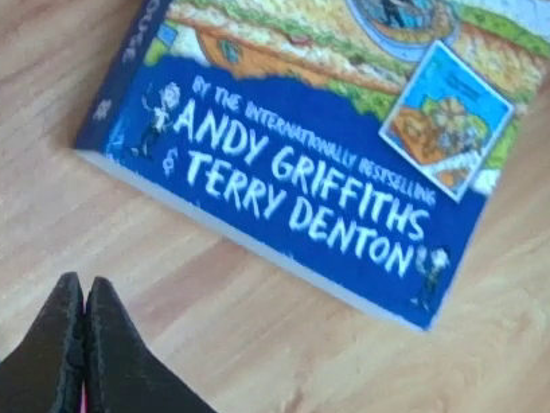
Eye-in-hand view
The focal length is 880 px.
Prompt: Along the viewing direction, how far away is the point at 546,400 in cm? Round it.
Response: roughly 38 centimetres

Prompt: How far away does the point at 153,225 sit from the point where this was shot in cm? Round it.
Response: roughly 27 centimetres

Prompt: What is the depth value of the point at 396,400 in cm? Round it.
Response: roughly 34 centimetres

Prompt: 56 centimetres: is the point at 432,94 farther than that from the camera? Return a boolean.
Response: false

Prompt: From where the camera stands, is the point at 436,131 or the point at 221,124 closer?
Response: the point at 221,124

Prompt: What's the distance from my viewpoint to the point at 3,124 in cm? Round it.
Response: roughly 24 centimetres

